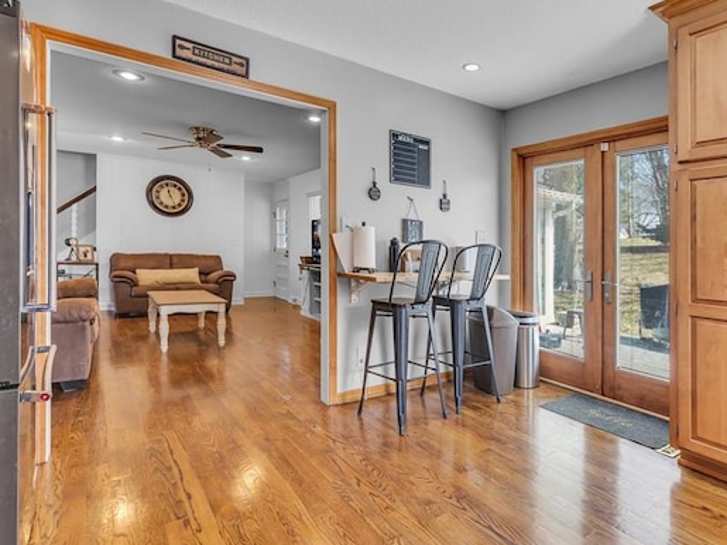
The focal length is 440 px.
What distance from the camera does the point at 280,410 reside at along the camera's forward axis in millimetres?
3153

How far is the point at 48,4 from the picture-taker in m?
2.27

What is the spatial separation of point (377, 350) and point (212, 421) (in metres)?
1.25

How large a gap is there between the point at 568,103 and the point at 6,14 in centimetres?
365

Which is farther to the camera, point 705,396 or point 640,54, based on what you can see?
point 640,54

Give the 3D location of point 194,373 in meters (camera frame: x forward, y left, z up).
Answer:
(4.09, 1.50, -0.91)

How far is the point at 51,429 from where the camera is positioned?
9.27 ft

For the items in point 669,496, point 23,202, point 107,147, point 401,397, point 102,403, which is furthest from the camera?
point 107,147

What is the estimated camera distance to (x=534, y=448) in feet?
8.16

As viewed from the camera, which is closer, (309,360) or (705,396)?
(705,396)

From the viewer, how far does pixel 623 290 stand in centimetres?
327

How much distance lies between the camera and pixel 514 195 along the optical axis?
4.04 meters

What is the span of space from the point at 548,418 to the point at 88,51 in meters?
3.46

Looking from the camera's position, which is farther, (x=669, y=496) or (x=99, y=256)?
(x=99, y=256)

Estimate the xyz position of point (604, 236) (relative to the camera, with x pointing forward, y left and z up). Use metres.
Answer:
(3.35, -1.90, 0.28)

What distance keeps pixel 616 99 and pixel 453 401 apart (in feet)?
8.52

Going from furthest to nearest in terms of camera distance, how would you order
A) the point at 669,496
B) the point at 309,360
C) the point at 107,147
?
1. the point at 107,147
2. the point at 309,360
3. the point at 669,496

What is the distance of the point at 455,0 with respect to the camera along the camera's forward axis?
2390 millimetres

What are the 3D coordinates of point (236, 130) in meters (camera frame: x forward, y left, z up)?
(5.75, 1.59, 1.79)

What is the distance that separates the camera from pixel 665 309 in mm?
3004

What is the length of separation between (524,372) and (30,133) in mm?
3443

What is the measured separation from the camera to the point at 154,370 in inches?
165

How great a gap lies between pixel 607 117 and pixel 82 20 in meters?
3.41
